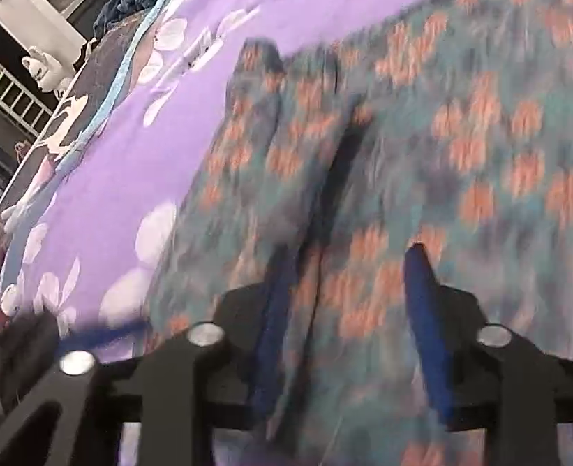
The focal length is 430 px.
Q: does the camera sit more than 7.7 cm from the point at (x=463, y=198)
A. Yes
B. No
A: A. Yes
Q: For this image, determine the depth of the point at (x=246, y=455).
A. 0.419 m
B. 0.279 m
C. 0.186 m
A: C. 0.186 m
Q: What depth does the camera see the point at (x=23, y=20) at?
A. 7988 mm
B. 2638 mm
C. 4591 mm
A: B. 2638 mm
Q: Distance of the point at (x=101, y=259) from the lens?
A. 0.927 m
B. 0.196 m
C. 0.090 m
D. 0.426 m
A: D. 0.426 m
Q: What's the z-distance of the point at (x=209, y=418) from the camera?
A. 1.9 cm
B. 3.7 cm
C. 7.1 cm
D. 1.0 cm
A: C. 7.1 cm
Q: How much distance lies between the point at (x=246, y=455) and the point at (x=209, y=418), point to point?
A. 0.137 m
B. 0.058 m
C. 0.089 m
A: A. 0.137 m
